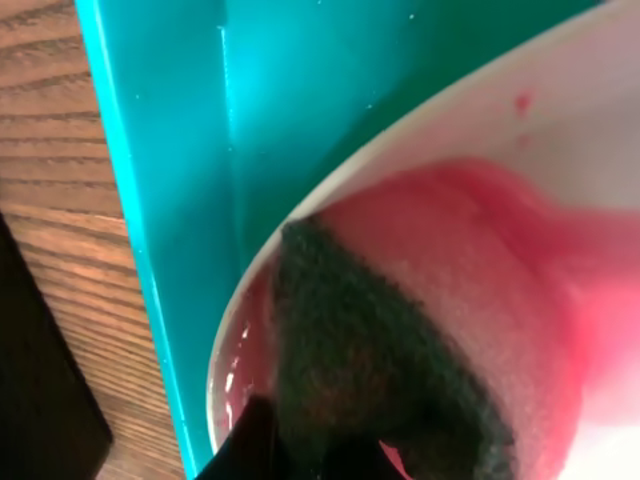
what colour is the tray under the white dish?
teal blue
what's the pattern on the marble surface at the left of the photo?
it's not marble, it's wood grain
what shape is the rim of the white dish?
the rim is curved, like part of a circle or oval.
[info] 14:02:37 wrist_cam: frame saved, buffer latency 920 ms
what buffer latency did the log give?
920 ms
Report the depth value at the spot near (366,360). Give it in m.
0.066
